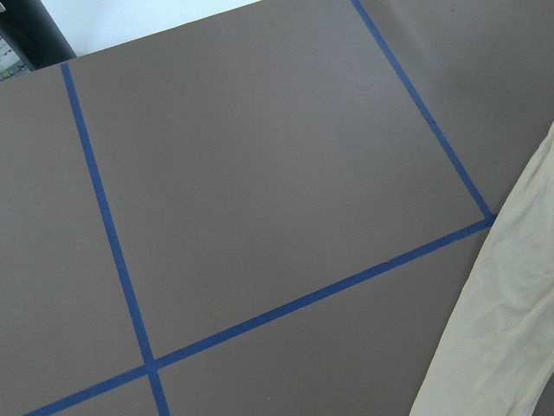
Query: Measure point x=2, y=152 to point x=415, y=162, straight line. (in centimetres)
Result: 49.3 centimetres
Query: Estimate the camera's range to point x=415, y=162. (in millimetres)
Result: 481 millimetres
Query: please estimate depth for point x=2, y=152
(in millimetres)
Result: 478 millimetres
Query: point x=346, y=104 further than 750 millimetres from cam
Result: No
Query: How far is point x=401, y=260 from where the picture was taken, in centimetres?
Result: 44.2 centimetres
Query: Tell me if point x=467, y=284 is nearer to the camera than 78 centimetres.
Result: Yes
